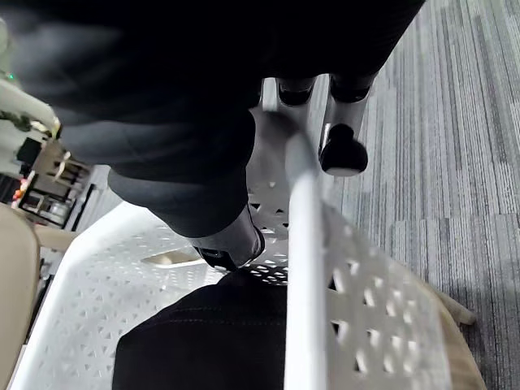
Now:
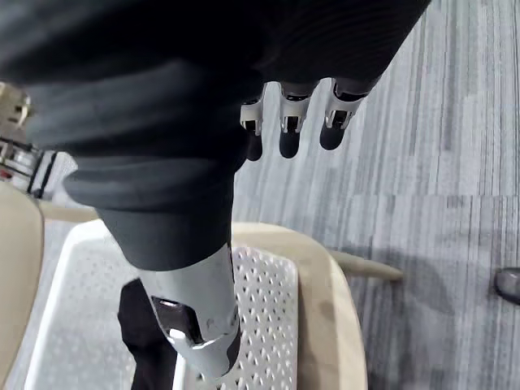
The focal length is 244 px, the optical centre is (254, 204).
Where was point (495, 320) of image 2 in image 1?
out of view
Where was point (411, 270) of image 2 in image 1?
[486, 309]
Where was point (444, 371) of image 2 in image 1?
out of view
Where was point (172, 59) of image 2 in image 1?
on the gripper
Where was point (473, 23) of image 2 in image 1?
[501, 33]
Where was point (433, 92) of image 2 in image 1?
[472, 103]
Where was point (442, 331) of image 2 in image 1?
out of view
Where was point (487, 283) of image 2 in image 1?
out of view
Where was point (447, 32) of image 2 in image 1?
[474, 45]
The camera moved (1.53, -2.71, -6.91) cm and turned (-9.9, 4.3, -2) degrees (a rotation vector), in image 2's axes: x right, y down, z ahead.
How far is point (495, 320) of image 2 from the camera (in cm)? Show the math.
Same point in image 1: out of view, so can't triangulate
Estimated depth ≈ 43.7 cm
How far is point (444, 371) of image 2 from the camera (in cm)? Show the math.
Same point in image 1: out of view, so can't triangulate
Estimated depth ≈ 45.8 cm
